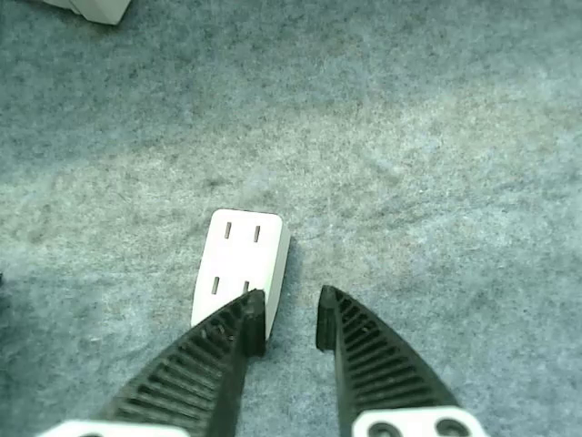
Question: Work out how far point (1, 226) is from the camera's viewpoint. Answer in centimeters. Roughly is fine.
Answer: It's roughly 19 cm from the lens.

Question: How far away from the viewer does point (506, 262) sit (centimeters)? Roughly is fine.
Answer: About 17 cm.

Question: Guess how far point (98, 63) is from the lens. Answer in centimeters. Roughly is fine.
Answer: It's about 21 cm away.

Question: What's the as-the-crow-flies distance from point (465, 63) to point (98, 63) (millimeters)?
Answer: My estimate is 185 mm.

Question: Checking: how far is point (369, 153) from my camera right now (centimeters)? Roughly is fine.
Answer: It's 19 cm away.

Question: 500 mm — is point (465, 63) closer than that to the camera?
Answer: Yes.

